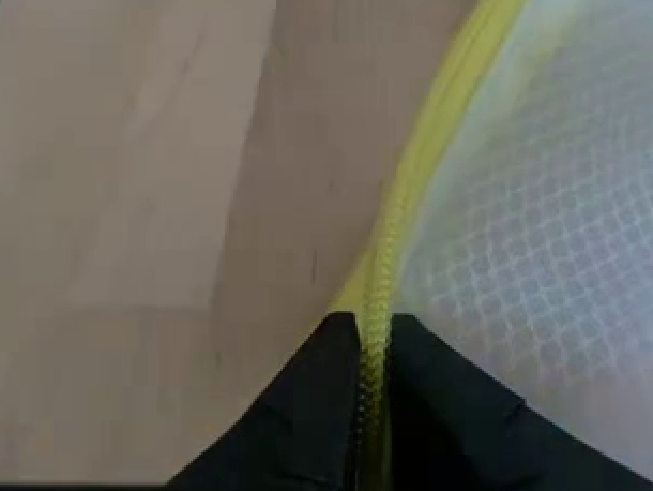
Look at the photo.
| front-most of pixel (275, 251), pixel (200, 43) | pixel (275, 251) |
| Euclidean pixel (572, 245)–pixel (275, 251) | 7.7 centimeters |
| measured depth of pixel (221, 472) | 6.1 centimeters |
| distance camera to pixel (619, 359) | 15.3 centimeters |
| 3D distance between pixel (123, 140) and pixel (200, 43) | 4.4 centimeters |
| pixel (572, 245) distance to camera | 16.5 centimeters |
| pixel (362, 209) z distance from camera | 19.4 centimeters |
